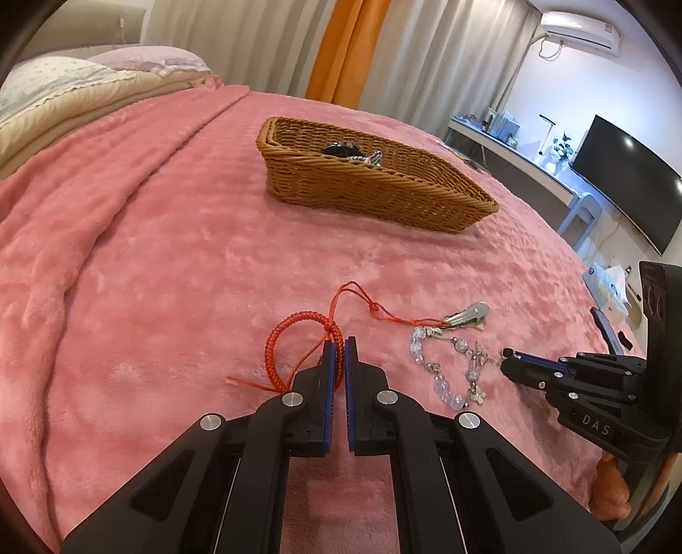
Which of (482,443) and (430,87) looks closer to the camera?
(482,443)

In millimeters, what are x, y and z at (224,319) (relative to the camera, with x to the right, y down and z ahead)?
(-64, 20, 135)

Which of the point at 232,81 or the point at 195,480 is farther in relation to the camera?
the point at 232,81

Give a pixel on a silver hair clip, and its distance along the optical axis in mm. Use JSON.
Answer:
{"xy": [467, 313], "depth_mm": 189}

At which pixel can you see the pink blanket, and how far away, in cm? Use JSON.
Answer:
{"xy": [149, 277], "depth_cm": 13.5}

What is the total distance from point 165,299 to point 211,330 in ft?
0.122

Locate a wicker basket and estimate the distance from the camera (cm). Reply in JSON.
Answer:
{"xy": [384, 192], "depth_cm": 24.5}

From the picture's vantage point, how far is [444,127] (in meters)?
1.925

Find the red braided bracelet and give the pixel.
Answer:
(294, 341)

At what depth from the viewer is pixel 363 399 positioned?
0.080 metres

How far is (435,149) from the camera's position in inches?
33.93

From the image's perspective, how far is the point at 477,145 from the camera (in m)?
1.997

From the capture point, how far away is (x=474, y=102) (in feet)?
5.751

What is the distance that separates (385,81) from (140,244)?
2.171 metres

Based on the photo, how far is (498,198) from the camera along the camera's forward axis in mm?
598

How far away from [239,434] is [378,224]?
0.234 m

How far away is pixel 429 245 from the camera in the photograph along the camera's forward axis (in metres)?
0.265

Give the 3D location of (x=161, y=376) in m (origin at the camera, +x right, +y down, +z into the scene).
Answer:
(-0.085, 0.045, 0.098)

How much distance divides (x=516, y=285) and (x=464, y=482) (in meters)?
0.284

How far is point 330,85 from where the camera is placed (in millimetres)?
1540

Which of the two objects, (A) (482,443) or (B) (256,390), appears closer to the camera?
(A) (482,443)
